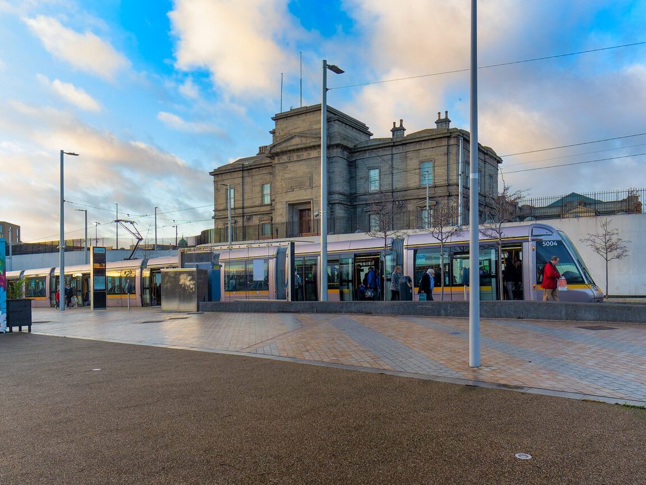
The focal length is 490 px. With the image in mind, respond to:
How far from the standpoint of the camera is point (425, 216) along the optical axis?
41400mm

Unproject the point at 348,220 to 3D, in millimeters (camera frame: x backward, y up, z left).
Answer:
(-50388, 2330, -2582)

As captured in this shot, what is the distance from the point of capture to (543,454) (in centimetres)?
466

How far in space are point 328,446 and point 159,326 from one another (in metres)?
13.7

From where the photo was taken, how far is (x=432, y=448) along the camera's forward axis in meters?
4.80

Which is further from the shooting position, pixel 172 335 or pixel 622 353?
pixel 172 335

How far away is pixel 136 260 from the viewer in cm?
3215

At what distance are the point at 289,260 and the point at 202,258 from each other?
16.3 feet

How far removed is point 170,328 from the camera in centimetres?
1626

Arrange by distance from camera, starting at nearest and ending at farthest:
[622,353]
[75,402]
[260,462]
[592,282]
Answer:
[260,462], [75,402], [622,353], [592,282]

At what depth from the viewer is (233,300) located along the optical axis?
24.3 meters

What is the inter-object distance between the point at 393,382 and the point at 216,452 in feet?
12.0

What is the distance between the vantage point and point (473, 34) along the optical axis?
9266 mm

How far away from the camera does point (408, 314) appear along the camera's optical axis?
18.0m

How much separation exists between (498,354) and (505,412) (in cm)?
409

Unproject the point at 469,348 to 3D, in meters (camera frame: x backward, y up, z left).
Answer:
(-9.99, -2.14, -2.96)

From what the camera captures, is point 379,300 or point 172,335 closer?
point 172,335

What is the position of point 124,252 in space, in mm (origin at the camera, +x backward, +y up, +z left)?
(-65343, -1325, 26950)

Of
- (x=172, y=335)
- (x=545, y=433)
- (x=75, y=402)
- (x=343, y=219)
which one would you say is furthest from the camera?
(x=343, y=219)

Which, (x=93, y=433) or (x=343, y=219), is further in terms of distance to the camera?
(x=343, y=219)

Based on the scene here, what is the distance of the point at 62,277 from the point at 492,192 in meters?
41.1

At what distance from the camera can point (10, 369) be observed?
934cm

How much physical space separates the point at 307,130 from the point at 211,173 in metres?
15.3
